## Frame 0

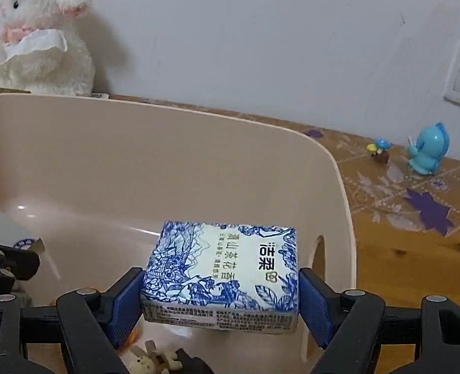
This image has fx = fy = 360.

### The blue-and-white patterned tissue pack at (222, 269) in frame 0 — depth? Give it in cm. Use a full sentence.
From where the picture was taken, the blue-and-white patterned tissue pack at (222, 269) in frame 0 is about 13.4 cm away.

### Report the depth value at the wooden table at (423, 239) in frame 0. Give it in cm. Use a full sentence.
The wooden table at (423, 239) in frame 0 sits 34.8 cm from the camera.

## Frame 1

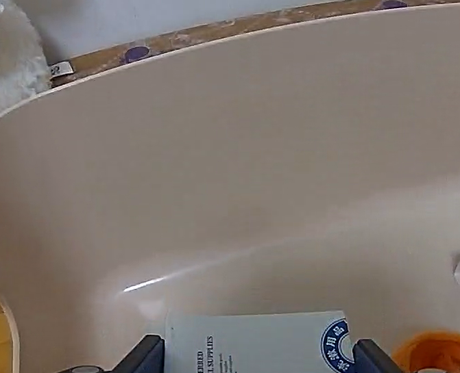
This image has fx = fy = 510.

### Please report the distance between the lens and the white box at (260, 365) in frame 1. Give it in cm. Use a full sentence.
The white box at (260, 365) in frame 1 is at a depth of 14.2 cm.

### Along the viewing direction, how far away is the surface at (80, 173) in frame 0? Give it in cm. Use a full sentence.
The depth of the surface at (80, 173) in frame 0 is 29.6 cm.

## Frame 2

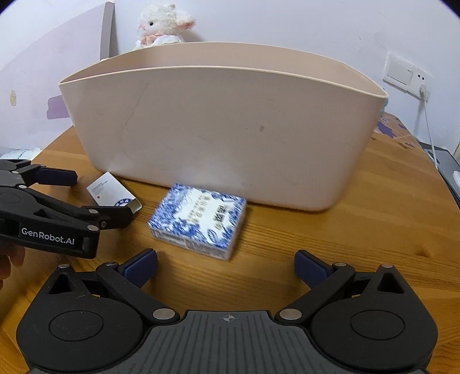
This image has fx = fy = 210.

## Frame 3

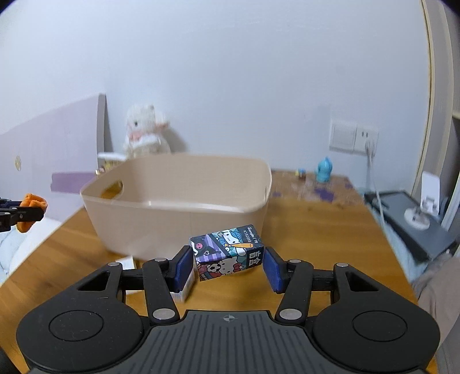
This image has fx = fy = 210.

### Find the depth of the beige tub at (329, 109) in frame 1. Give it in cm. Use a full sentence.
From the lens, the beige tub at (329, 109) in frame 1 is about 22.6 cm away.

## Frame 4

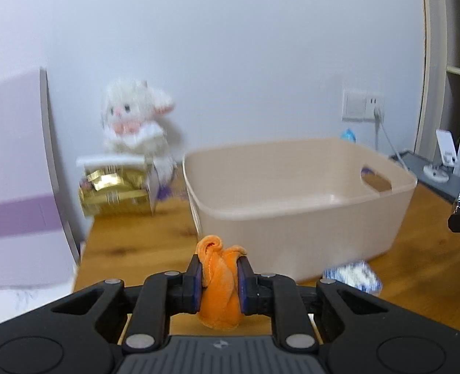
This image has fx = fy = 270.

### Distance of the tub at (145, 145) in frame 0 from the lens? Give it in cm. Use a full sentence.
The tub at (145, 145) in frame 0 is at a depth of 27.3 cm.

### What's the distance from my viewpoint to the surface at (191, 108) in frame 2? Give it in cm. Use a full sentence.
Seen from the camera, the surface at (191, 108) in frame 2 lies at a depth of 12.2 cm.

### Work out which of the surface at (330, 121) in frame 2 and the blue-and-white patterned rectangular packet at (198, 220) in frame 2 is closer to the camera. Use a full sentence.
Out of the surface at (330, 121) in frame 2 and the blue-and-white patterned rectangular packet at (198, 220) in frame 2, closest to the camera is the surface at (330, 121) in frame 2.

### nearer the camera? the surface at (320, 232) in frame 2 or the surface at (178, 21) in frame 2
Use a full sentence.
Of the surface at (320, 232) in frame 2 and the surface at (178, 21) in frame 2, the camera is closer to the surface at (320, 232) in frame 2.

